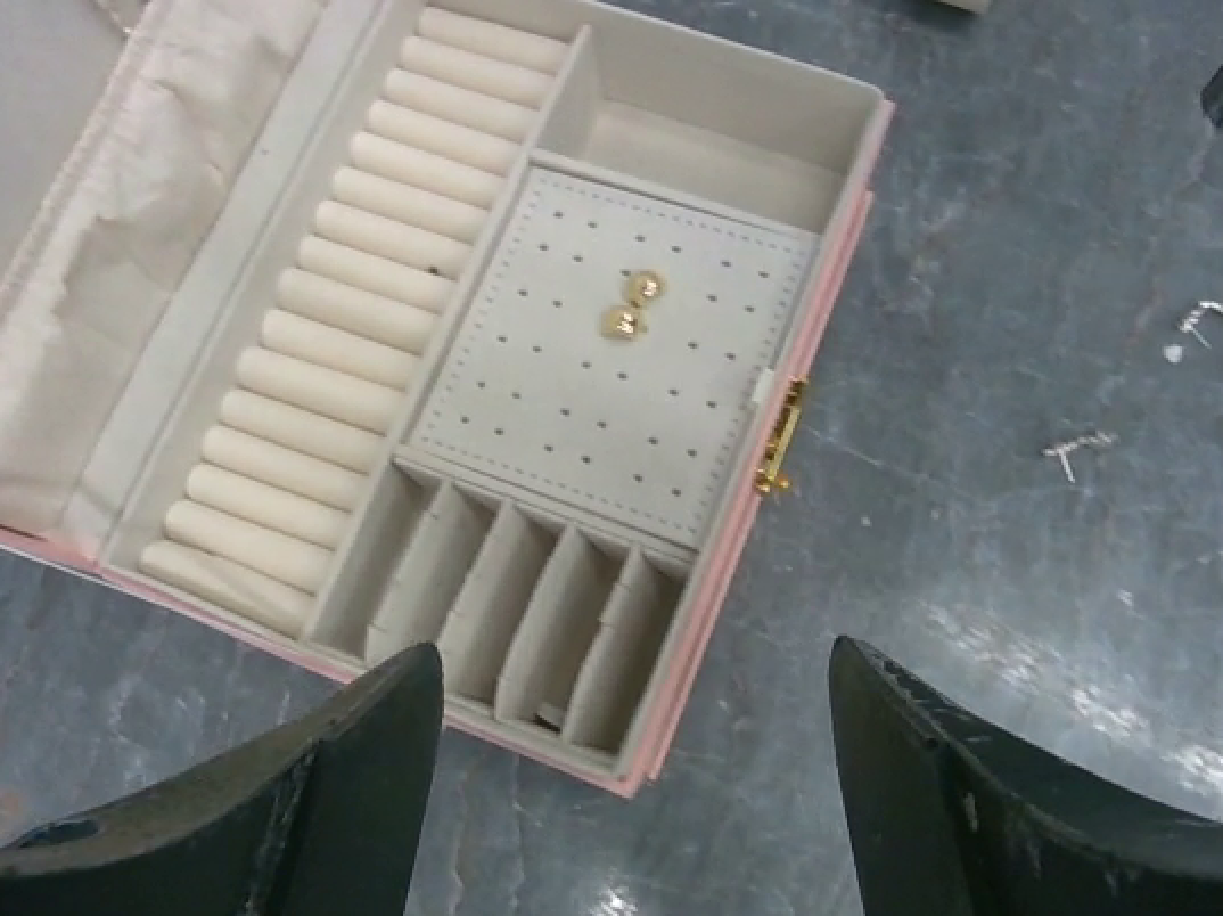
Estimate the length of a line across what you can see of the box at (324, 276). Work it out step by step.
Real size ≈ 21.3 cm
Edge pixels: (57, 173), (781, 454)
Size in pixels = sqrt((781 - 57)^2 + (454 - 173)^2) = 777 px
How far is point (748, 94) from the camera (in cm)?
29.4
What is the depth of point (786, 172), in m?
0.32
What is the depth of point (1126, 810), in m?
0.08
